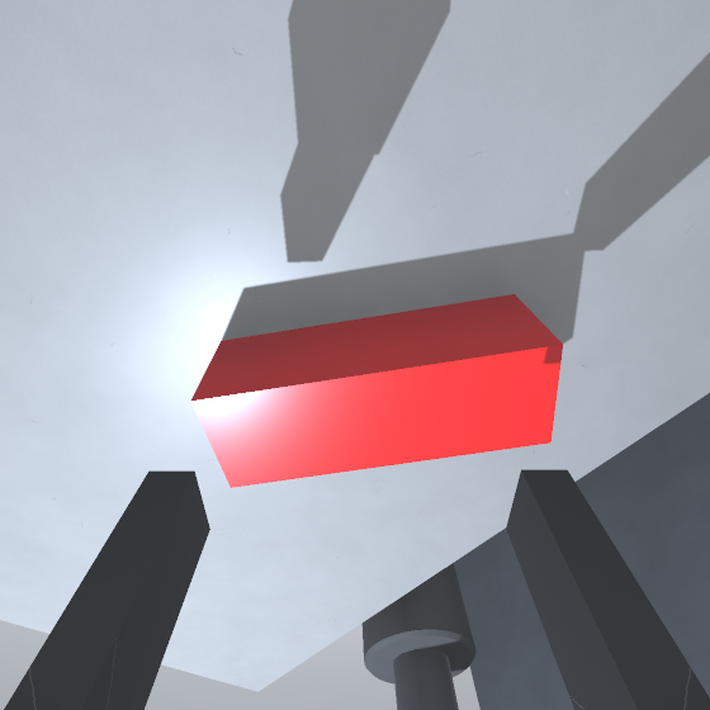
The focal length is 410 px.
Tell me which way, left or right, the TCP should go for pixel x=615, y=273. right
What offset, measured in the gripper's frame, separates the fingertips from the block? 0.9 centimetres to the right; 0.7 centimetres up; 4.5 centimetres forward
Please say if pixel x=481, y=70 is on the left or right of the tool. right
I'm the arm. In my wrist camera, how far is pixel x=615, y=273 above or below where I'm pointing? 3.7 centimetres up
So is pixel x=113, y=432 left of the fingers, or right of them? left
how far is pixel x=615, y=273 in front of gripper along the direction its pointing ~9.4 centimetres
